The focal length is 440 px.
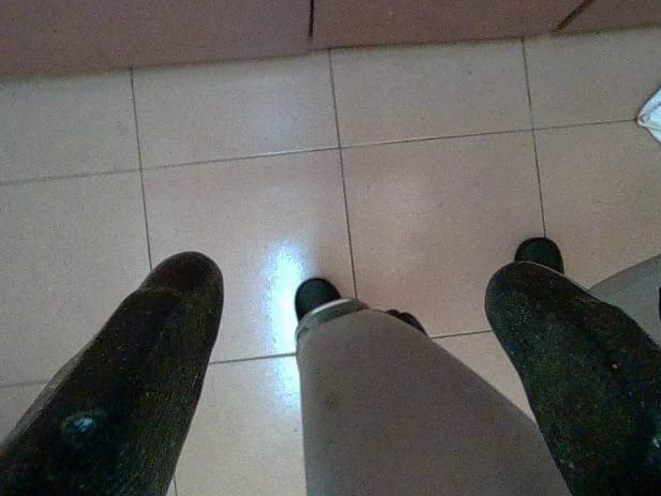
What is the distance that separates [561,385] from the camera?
0.076 metres

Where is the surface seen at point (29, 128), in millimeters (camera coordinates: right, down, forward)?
(-420, -168, 604)

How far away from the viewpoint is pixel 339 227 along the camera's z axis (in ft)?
2.051

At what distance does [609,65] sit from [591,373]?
0.721 metres

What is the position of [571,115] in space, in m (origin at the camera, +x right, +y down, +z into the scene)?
(0.350, -0.193, 0.629)

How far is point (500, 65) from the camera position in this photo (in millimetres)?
624

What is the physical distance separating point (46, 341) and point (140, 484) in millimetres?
673

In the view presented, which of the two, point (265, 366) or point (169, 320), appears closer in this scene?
point (169, 320)

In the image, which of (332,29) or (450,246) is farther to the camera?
(450,246)

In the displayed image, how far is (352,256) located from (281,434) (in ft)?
0.904

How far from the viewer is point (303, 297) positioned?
0.617 meters

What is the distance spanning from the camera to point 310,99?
0.614 metres

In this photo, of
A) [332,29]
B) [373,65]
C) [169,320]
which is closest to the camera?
[169,320]

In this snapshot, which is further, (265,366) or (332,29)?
(265,366)

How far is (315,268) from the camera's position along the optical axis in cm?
62.7

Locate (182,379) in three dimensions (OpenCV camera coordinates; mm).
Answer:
(-26, 23, 76)

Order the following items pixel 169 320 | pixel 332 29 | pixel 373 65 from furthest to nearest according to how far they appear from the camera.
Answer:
pixel 373 65
pixel 332 29
pixel 169 320

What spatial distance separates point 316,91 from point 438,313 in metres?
0.363

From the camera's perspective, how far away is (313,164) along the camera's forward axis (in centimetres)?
61.9

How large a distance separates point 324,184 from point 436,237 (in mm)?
178

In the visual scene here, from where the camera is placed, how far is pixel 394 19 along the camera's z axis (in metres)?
0.548

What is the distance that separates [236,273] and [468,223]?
34.1cm

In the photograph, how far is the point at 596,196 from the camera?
633mm
